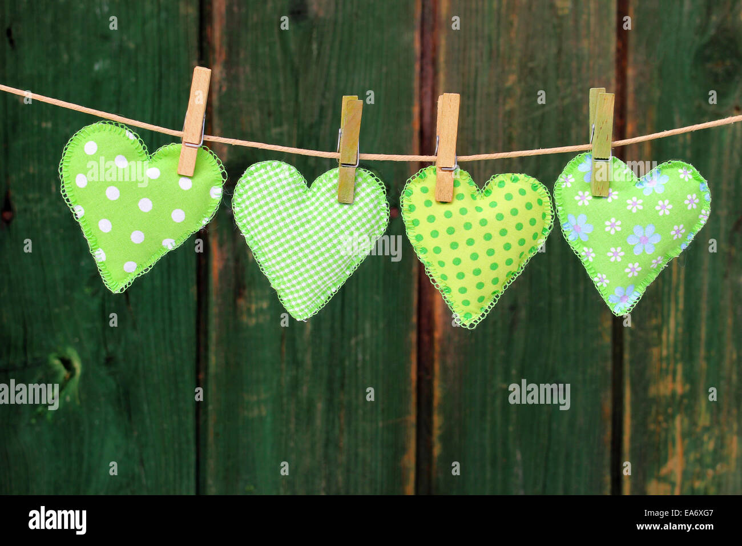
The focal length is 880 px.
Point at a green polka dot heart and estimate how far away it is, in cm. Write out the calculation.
Position in the image: (135, 197)
Edges: (62, 162), (199, 229)
Size in pixels = √((199 − 62)² + (229 − 162)²) = 153 px
Real size ≈ 10.1 cm
Depth = focal length × real size ÷ size in pixels = 880 × 10.1 ÷ 153 = 58.1 cm
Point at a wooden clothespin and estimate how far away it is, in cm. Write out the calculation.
Position in the image: (194, 120)
Edges: (185, 175), (202, 67)
Size in pixels = √((202 − 185)² + (175 − 67)²) = 109 px
Real size ≈ 7.1 cm
Depth = focal length × real size ÷ size in pixels = 880 × 7.1 ÷ 109 = 57.3 cm
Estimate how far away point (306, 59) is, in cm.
65.2
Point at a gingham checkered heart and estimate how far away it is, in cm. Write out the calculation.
Position in the image: (308, 229)
Edges: (235, 188), (360, 262)
Size in pixels = √((360 − 235)² + (262 − 188)²) = 145 px
Real size ≈ 9.7 cm
Depth = focal length × real size ÷ size in pixels = 880 × 9.7 ÷ 145 = 58.9 cm
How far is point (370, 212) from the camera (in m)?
0.582
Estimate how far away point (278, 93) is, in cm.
65.3
